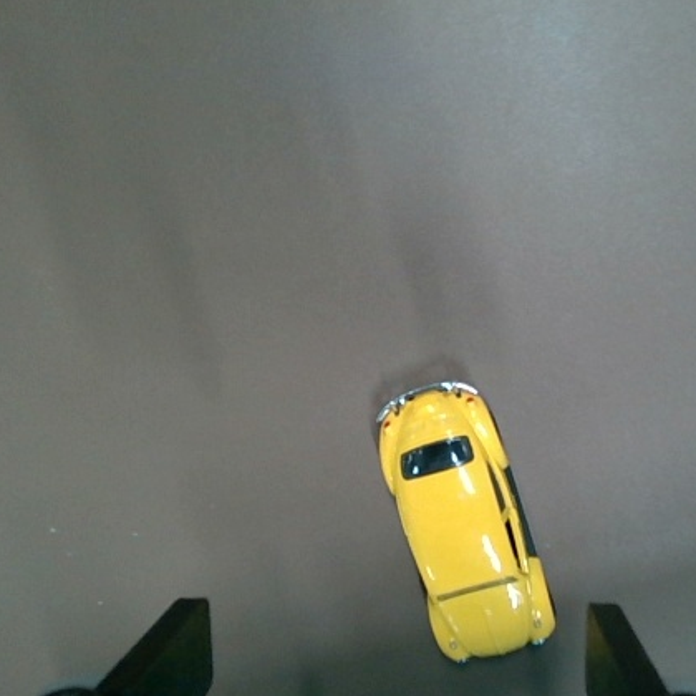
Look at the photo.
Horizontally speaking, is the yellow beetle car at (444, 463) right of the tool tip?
yes
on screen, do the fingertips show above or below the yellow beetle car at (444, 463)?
below
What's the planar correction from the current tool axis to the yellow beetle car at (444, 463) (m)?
0.011 to the right, then 0.024 up
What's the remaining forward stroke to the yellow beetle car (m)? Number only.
0.067
